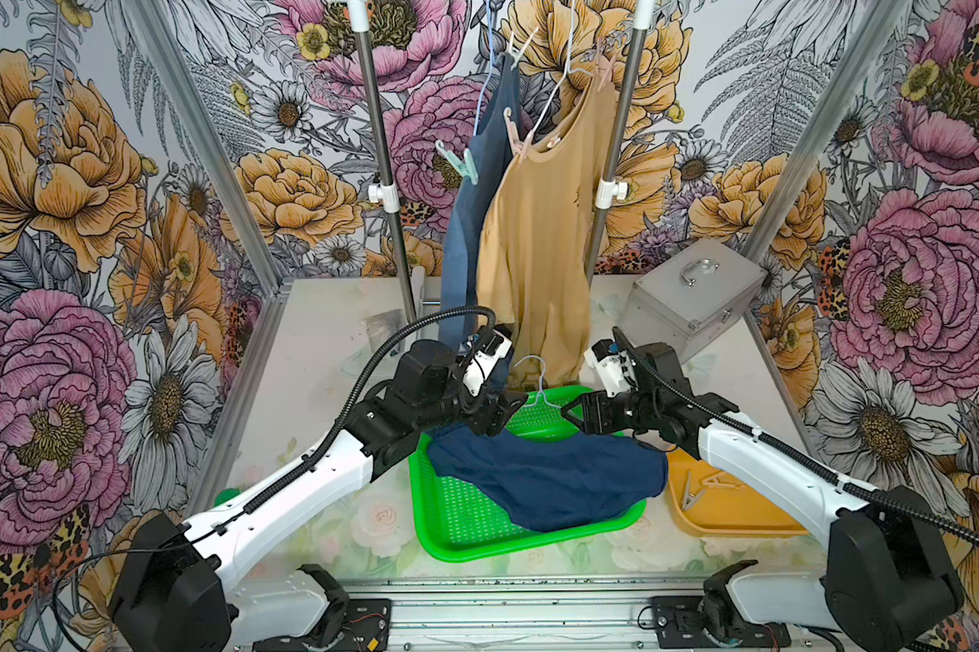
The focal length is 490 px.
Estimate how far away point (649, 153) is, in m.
1.013
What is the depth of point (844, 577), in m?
0.437
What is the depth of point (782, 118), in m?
0.958
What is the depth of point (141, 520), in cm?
80.0
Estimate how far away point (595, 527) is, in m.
0.764
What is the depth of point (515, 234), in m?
0.729
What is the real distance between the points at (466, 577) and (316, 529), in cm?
27.3
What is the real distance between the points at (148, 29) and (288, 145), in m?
0.274
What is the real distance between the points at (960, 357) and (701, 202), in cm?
55.7
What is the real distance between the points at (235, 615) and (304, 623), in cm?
18.0
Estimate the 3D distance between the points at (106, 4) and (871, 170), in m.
1.257
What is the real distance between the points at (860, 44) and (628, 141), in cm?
39.9
